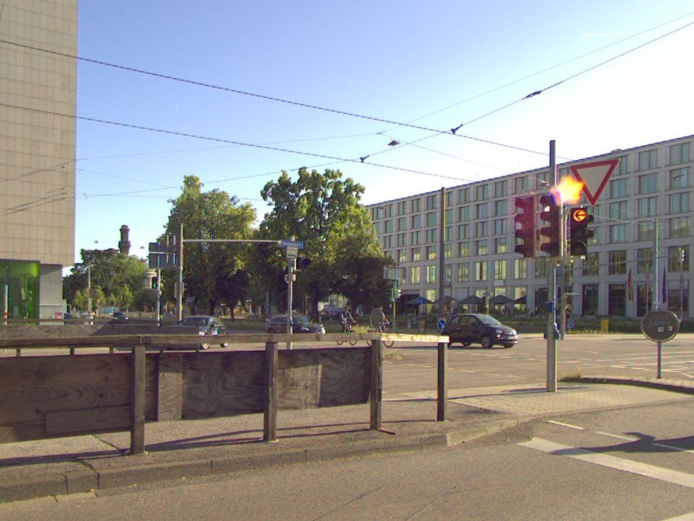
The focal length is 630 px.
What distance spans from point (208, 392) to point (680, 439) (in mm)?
5569

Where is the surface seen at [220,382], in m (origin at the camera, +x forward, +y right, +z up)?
(6.04, -1.25, -1.15)

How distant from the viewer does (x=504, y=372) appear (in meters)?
15.1

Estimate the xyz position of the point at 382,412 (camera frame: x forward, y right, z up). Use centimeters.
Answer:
(794, 43, -184)

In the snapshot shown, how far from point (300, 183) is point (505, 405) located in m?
60.8

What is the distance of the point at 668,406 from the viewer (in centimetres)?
1011

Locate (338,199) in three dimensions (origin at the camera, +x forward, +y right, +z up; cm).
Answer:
(6893, -109, 621)

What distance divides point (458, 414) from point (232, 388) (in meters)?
3.37

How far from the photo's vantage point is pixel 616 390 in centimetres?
1149

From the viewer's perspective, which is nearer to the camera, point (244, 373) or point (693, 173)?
point (244, 373)

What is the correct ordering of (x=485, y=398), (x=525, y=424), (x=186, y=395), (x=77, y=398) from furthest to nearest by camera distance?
1. (x=485, y=398)
2. (x=525, y=424)
3. (x=186, y=395)
4. (x=77, y=398)

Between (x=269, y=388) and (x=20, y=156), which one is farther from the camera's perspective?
(x=20, y=156)

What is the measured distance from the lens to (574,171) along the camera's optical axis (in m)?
11.8

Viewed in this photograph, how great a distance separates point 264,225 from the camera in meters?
68.6

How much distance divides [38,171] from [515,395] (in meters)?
34.5

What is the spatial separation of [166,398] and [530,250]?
8032 mm

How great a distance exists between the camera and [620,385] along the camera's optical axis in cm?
1232

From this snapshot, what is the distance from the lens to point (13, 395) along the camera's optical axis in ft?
16.0

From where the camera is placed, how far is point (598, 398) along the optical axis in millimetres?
10560

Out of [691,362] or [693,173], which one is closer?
[691,362]

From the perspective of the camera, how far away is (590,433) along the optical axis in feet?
26.0

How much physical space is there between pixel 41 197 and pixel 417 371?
30.0 m

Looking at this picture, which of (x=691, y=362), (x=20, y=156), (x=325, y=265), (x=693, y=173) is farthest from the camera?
(x=693, y=173)
